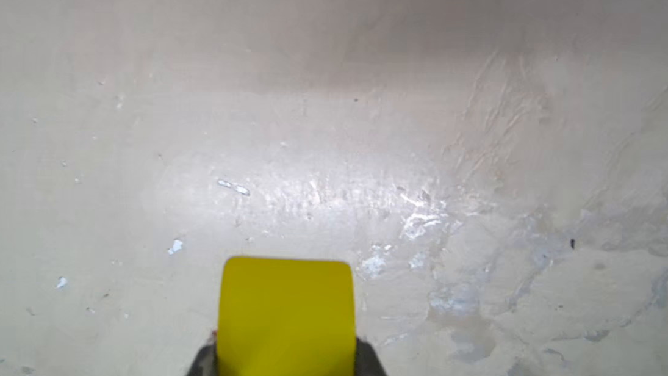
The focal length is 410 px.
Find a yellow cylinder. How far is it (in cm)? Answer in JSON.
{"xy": [285, 324], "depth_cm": 8.8}
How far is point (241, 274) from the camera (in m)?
0.095
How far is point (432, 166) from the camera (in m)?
0.192
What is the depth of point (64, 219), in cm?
23.4
